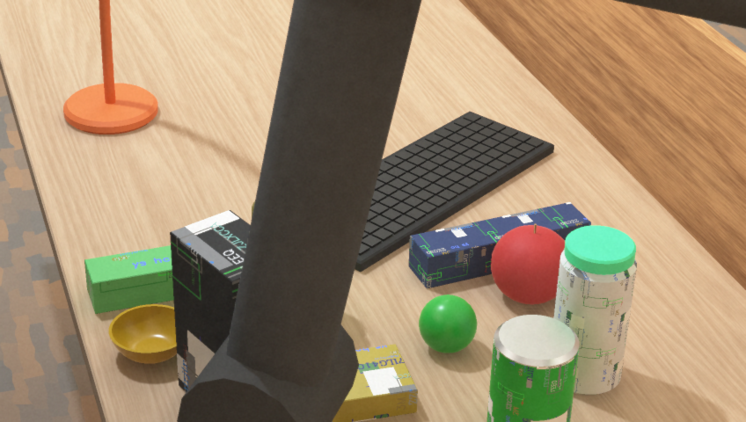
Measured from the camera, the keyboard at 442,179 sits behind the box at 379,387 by 0.35 metres.
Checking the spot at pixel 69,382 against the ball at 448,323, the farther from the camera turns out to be the spot at pixel 69,382.
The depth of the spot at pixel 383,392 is 1.31 metres.
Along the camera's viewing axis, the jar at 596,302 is 1.30 metres out.
